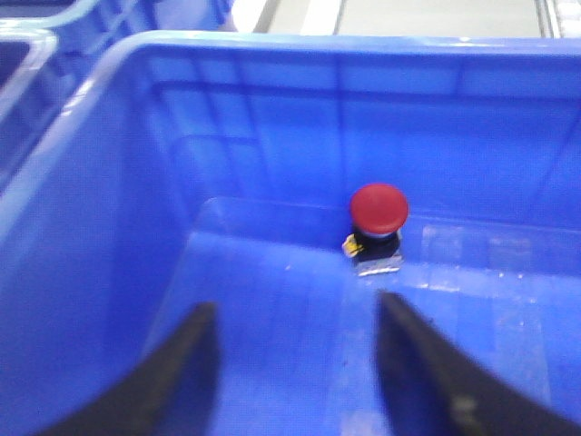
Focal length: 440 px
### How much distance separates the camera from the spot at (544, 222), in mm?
Looks like 323 mm.

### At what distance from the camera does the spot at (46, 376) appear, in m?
The camera is 0.229 m from the spot at (46, 376).

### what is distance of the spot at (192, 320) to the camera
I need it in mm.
Looks like 101 mm.

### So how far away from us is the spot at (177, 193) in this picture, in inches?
The spot at (177, 193) sits about 13.5 in away.

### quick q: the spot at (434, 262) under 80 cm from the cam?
Yes.

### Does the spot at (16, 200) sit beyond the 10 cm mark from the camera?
Yes.

